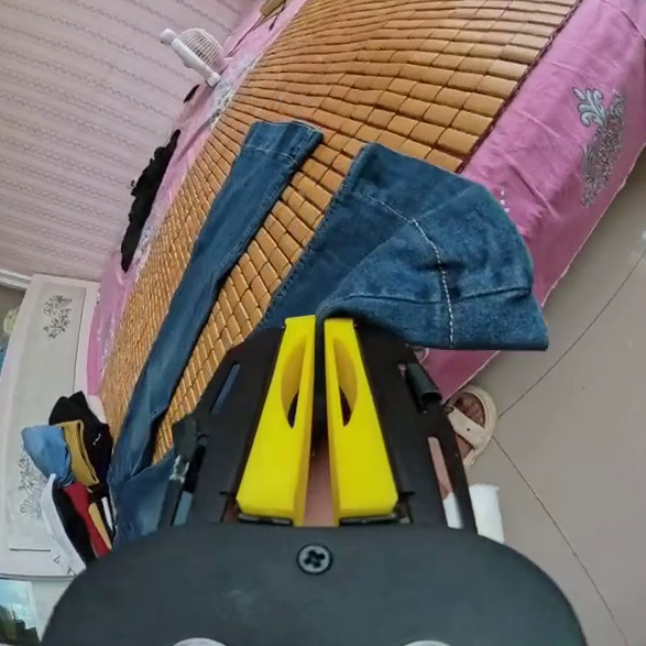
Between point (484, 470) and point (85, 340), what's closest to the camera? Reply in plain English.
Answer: Comparing how far point (484, 470) and point (85, 340) are from the camera, the nearer is point (484, 470).
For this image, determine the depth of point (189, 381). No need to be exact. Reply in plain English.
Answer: Point (189, 381) is at a depth of 53 centimeters.
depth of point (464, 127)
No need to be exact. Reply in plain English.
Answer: In camera coordinates, point (464, 127) has a depth of 26 centimeters.
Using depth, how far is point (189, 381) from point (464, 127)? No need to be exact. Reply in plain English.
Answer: The distance of point (189, 381) from point (464, 127) is about 57 centimeters.
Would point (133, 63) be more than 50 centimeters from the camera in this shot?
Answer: yes
